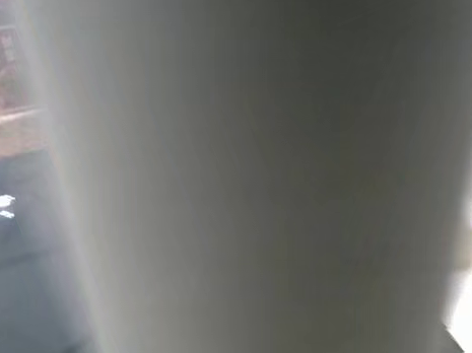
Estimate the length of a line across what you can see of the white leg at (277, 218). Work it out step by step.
Physical size ~ 4.6 cm
Edge pixels: (71, 218), (458, 218)
Size in pixels = 458 - 71 = 387 px
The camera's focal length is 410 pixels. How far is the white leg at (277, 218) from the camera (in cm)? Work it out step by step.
Distance from the camera = focal length * physical size / size in pixels = 410 * 4.6 / 387 = 4.9 cm
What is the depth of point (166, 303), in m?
0.052
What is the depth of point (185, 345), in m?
0.054
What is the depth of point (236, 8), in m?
0.039
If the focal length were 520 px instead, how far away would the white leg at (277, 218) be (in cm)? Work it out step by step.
Distance from the camera = focal length * physical size / size in pixels = 520 * 4.6 / 387 = 6.2 cm
